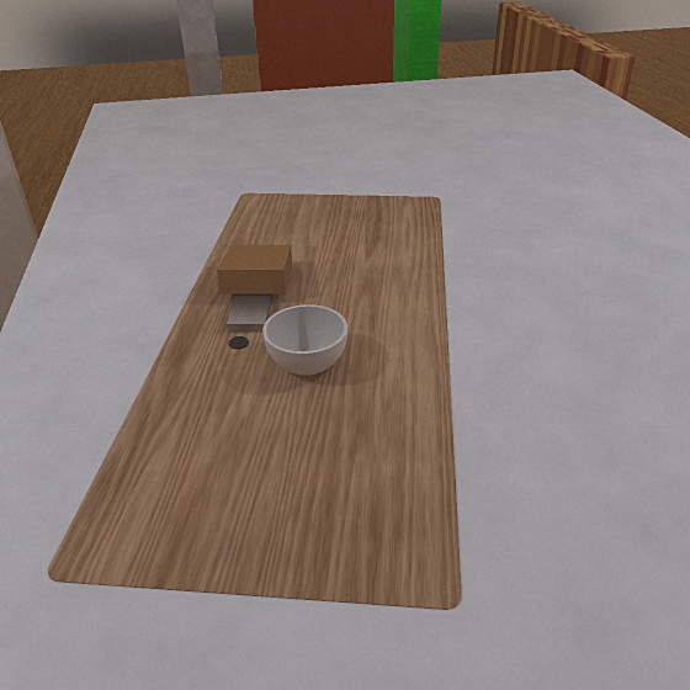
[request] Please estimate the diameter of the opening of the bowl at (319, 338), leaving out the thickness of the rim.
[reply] about 3.1 in
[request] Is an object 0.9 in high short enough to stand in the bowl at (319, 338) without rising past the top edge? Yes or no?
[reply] yes
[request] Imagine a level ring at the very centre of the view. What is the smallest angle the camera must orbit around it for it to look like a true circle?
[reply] about 53°
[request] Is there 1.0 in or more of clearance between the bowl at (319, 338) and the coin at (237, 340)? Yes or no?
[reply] yes
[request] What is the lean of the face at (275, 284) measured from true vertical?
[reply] about 9°
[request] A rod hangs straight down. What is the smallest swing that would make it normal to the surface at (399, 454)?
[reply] about 0°
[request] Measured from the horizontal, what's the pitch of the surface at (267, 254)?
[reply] about 9°
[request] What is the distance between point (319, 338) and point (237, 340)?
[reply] about 3.6 in
